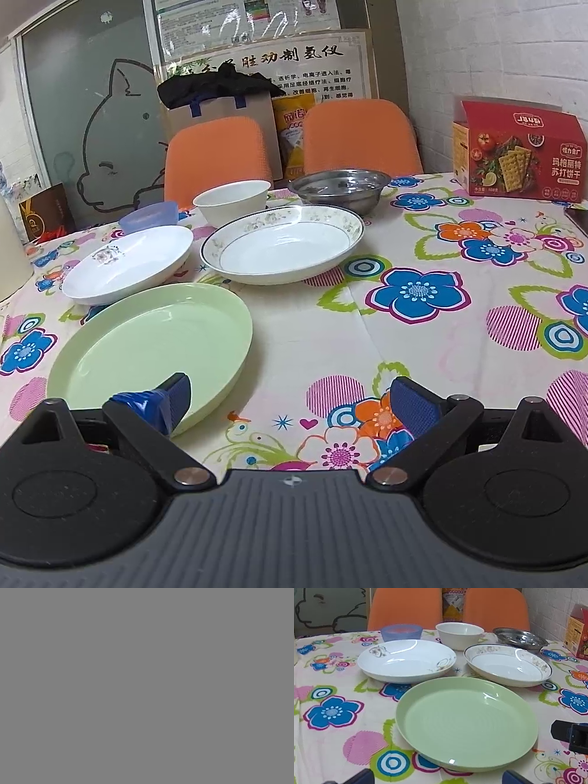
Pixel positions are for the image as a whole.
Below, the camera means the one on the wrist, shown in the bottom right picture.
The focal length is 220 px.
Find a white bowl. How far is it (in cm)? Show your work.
Position in the image: (459, 635)
Opposite edges: (438, 636), (482, 638)
Apparent size = √((482 - 438)² + (638 - 636)²) = 44 px
True size ≈ 9.7 cm
Distance = focal length × true size / apparent size = 220 × 9.7 / 44 = 48.5 cm
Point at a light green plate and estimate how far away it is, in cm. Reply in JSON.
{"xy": [466, 723], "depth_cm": 28.1}
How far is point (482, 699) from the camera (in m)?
0.33
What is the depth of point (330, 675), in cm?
37.6
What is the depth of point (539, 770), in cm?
22.2
